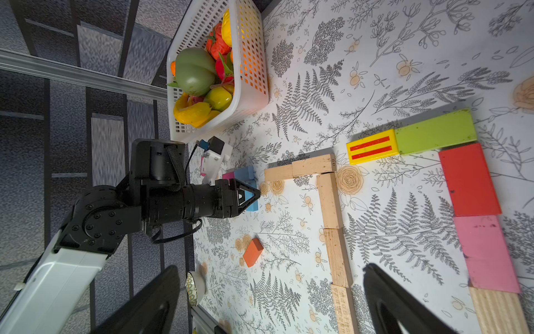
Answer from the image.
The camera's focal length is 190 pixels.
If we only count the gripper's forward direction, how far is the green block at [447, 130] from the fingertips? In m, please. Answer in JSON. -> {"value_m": 0.119}
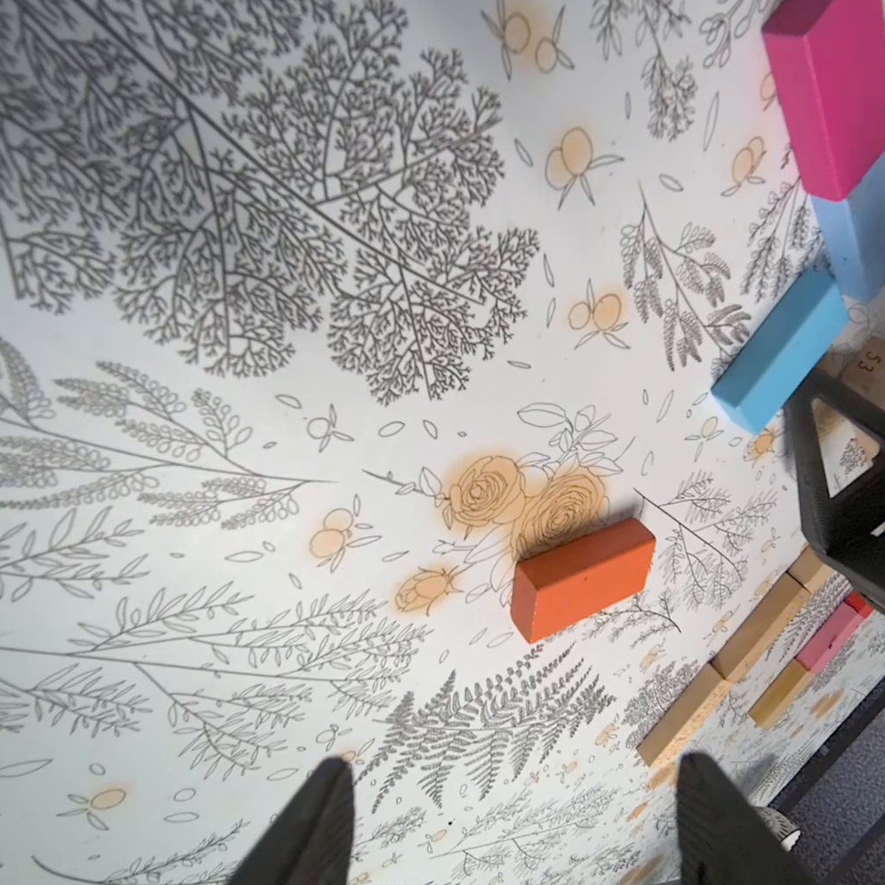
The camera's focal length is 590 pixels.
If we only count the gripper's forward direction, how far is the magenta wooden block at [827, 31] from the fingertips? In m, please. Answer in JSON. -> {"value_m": 0.122}
